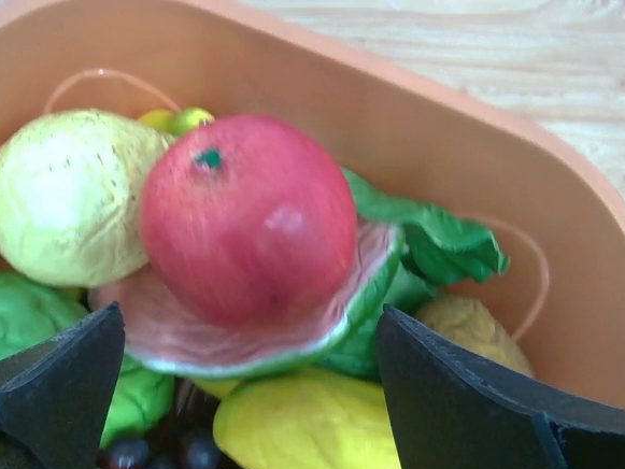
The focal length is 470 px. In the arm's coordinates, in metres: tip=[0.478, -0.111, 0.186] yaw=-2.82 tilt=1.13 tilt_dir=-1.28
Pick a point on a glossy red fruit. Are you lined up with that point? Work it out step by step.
Glossy red fruit: pixel (247, 221)
Going straight down, the gripper lands at: (249, 318)
Offset right in the image ≈ -0.003 m
Offset up in the image ≈ 0.027 m
Image right, in the arm's axes = (cos(yaw), sin(yaw)) = (cos(-2.82), sin(-2.82)) = (-0.949, -0.316)
Image up, in the arm's axes = (-sin(yaw), cos(yaw)) = (0.316, -0.949)
Move = offset right × image right + offset up × image up = -0.003 × (-0.949, -0.316) + 0.027 × (0.316, -0.949) = (0.011, -0.025) m
Target = tip + move = (0.478, -0.111) + (0.011, -0.025) = (0.489, -0.136) m
Length of the move = √(0.011² + (-0.025)²) = 0.027 m
Lined up (within 0.02 m)? 0.027 ≥ 0.02, so no
